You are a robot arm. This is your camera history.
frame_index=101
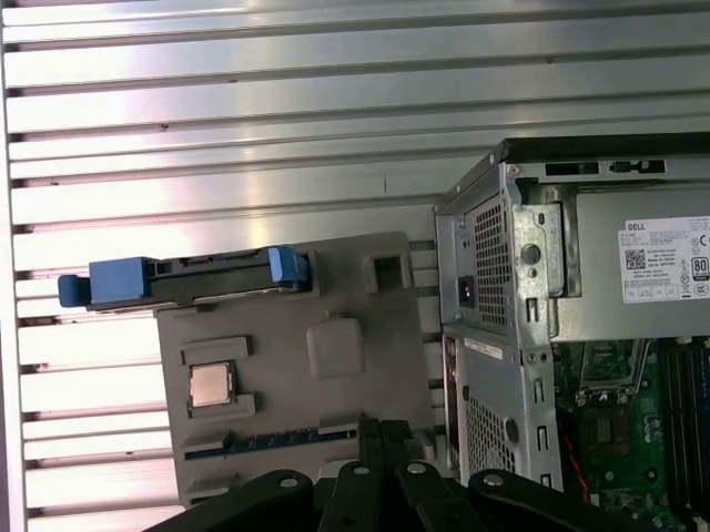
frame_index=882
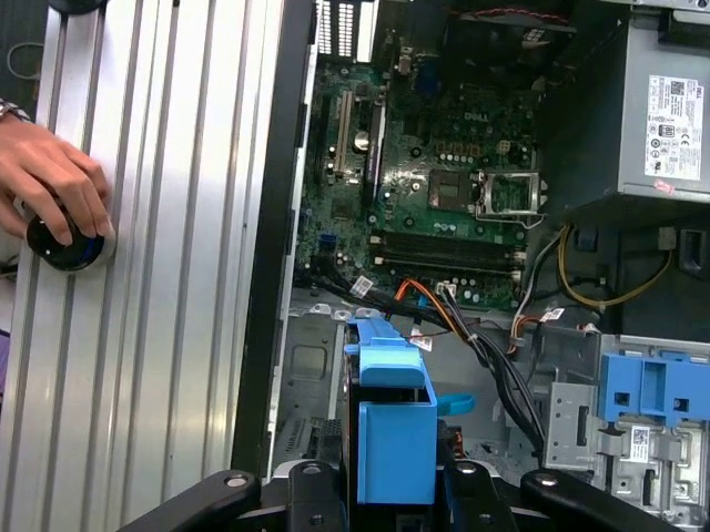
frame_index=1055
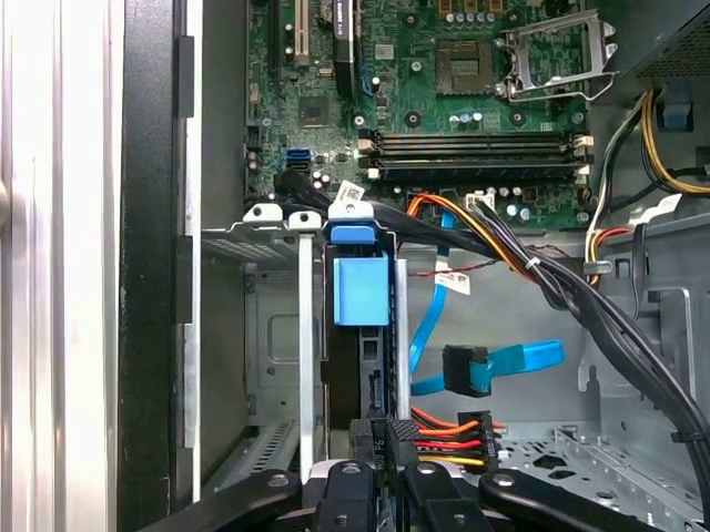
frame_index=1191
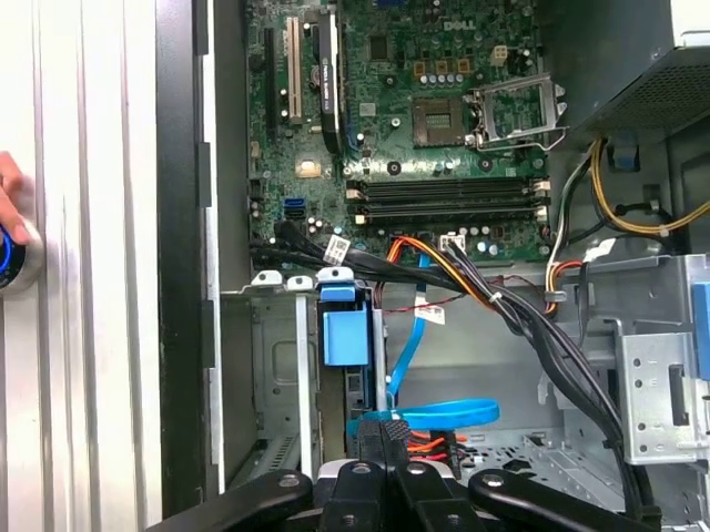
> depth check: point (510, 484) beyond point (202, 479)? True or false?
false
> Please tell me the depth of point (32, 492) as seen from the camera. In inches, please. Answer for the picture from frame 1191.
15 in
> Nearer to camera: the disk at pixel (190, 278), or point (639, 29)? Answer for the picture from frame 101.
the disk at pixel (190, 278)
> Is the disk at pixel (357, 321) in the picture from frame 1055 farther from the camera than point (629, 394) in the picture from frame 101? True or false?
false
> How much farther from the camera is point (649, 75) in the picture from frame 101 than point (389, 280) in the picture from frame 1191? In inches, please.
4 in
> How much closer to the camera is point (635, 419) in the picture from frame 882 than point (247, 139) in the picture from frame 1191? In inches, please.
2 in
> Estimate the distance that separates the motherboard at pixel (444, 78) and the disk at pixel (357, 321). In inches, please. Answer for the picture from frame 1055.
9 in
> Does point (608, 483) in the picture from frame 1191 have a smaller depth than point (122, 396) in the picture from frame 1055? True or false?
false
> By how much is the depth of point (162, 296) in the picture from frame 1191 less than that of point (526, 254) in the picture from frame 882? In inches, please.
11 in
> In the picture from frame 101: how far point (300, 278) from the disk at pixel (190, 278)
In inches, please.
3 in
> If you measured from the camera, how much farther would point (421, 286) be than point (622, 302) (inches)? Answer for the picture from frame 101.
6 in
